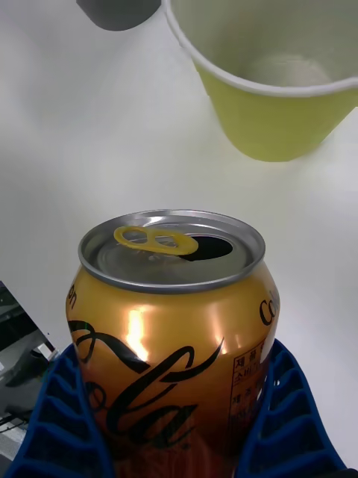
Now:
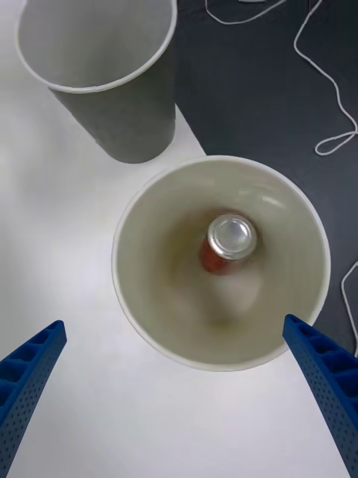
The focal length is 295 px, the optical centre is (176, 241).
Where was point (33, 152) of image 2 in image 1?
[27, 71]
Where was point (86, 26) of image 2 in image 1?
out of view
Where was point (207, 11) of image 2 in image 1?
out of view
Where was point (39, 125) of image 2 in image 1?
[20, 40]
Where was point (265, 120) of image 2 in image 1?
out of view
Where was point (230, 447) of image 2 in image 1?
out of view
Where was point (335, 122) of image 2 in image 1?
out of view
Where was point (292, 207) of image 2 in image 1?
out of view
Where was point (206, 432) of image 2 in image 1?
[328, 277]
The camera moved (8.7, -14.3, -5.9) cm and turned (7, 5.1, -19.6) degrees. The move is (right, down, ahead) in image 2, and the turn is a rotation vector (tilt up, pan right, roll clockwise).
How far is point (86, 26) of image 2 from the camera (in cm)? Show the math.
Same point in image 1: out of view, so can't triangulate
Depth ≈ 44.7 cm
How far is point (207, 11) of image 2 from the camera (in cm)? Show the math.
Same point in image 1: out of view, so can't triangulate
Depth ≈ 120.9 cm
